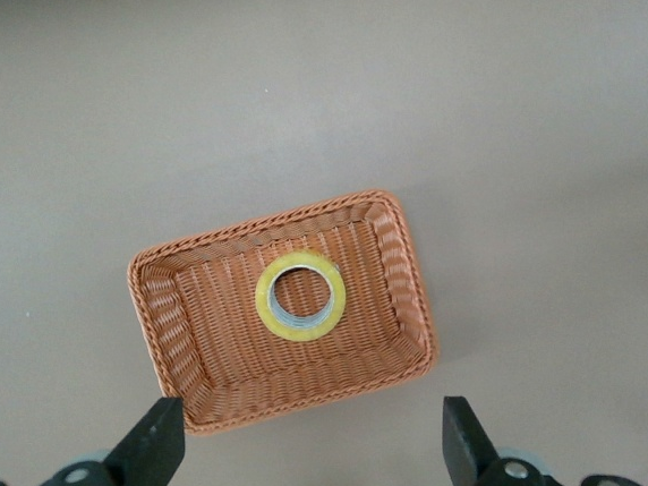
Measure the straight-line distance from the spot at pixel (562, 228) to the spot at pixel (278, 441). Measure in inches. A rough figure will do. about 20 inches
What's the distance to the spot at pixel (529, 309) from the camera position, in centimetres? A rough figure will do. about 60 centimetres
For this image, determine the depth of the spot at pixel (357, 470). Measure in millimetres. about 621 millimetres
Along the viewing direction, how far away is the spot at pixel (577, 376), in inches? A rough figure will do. about 24 inches
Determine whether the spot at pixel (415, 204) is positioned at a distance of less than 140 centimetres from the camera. yes
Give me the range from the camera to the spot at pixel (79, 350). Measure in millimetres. about 606 millimetres
